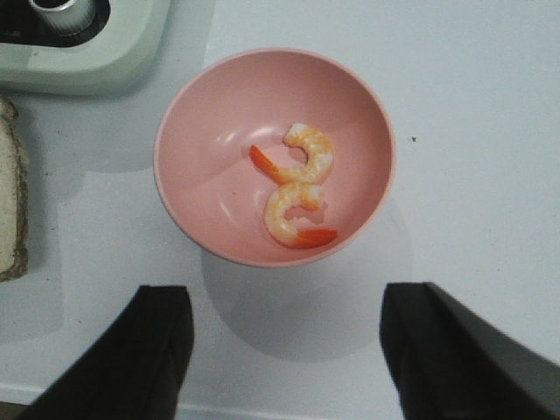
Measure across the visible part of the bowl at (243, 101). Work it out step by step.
Physical span ≈ 13.2 cm
Edge pixels: (154, 157), (395, 157)
Apparent span = 395 − 154 = 241 px
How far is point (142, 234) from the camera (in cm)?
28.9
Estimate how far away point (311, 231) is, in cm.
26.0
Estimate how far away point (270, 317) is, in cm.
26.8
